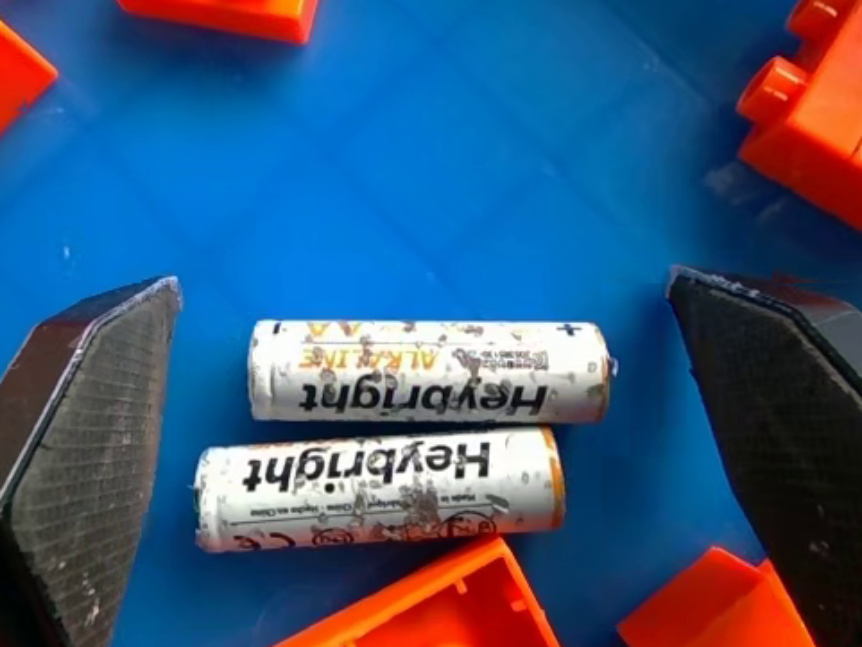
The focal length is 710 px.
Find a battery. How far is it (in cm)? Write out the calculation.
Location: (472, 483)
Edges: (197, 502), (563, 477)
Apparent size = √((563 - 197)² + (502 - 477)²) = 367 px
True size ≈ 4.8 cm
Distance = focal length × true size / apparent size = 710 × 4.8 / 367 = 9.3 cm
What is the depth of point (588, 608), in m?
0.100
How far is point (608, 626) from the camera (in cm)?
10.0
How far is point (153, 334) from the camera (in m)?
0.089
